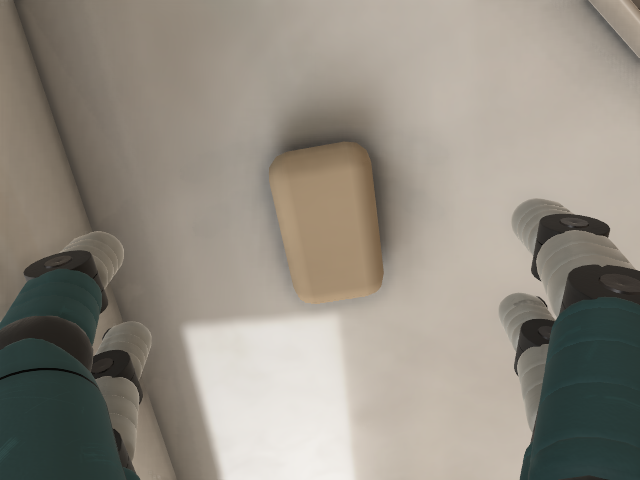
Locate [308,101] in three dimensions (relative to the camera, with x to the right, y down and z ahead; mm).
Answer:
(-5, -60, 162)

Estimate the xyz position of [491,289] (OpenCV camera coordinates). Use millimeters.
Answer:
(93, 27, 203)

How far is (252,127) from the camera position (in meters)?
0.166

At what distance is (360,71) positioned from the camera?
0.158 meters

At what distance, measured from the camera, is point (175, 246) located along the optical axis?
18.8 cm

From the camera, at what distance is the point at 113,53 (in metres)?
0.153

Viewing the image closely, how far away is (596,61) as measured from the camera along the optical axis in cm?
15.8

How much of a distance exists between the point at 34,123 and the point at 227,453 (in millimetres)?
220

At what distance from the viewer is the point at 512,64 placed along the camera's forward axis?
158 millimetres

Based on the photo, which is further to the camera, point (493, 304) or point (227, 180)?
point (493, 304)

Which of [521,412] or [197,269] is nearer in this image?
[197,269]

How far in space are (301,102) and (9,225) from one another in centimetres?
12.1

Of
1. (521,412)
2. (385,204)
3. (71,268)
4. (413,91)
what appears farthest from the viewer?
(521,412)

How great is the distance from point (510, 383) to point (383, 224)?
0.136 meters

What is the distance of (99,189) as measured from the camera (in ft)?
0.576

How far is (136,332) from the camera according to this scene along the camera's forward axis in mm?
136

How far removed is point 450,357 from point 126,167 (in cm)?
20.1

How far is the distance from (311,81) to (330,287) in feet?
0.299

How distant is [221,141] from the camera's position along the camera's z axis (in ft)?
0.551

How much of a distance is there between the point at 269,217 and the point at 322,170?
4.3cm

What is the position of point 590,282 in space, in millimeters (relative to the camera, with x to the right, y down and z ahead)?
(53, 8, 74)

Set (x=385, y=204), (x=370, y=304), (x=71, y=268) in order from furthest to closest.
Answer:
1. (x=370, y=304)
2. (x=385, y=204)
3. (x=71, y=268)

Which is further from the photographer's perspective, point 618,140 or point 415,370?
point 415,370
